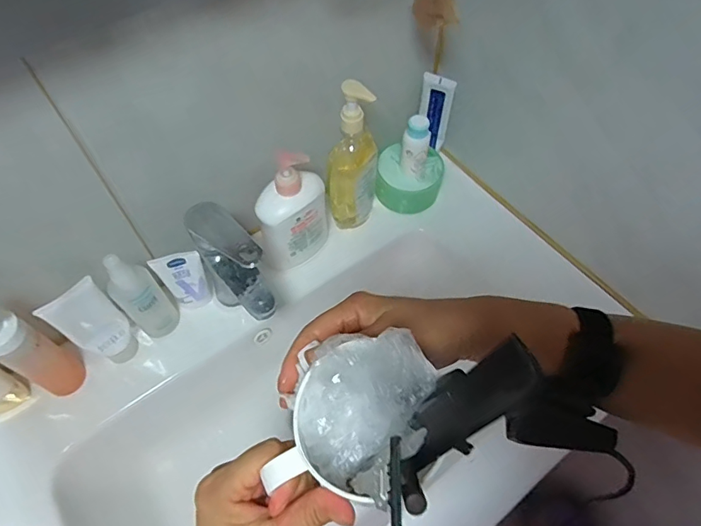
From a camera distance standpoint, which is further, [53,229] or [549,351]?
[53,229]

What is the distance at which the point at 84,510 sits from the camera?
1.664 feet

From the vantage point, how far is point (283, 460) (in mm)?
267

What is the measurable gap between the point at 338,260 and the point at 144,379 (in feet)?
0.980

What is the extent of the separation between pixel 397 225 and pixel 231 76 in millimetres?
300

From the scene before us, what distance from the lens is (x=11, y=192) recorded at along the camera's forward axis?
1.588 feet

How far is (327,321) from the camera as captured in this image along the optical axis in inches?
13.00

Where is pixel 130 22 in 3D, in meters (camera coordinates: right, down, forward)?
(-0.212, -0.233, 0.464)

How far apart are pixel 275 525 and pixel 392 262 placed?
47.1 centimetres

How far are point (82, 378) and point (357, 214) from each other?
404 mm

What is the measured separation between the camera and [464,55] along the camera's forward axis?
2.043ft

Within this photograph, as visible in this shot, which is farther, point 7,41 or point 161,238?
point 161,238

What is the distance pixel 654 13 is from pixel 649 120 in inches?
3.95

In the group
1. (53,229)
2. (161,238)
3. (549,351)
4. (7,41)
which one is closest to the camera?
(549,351)

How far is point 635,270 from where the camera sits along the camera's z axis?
574 millimetres

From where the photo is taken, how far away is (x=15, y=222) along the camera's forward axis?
0.505 m

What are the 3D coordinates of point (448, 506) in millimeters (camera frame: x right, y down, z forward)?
(104, 259, 506)

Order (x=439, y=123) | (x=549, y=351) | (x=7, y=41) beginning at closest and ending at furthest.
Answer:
(x=549, y=351)
(x=7, y=41)
(x=439, y=123)

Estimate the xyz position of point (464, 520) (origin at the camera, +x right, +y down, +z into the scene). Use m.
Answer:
(0.120, 0.269, 0.497)

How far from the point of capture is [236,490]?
26.3 cm

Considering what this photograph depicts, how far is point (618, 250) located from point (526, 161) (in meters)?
0.161

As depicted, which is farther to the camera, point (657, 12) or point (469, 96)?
point (469, 96)

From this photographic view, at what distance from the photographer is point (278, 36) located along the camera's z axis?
530mm
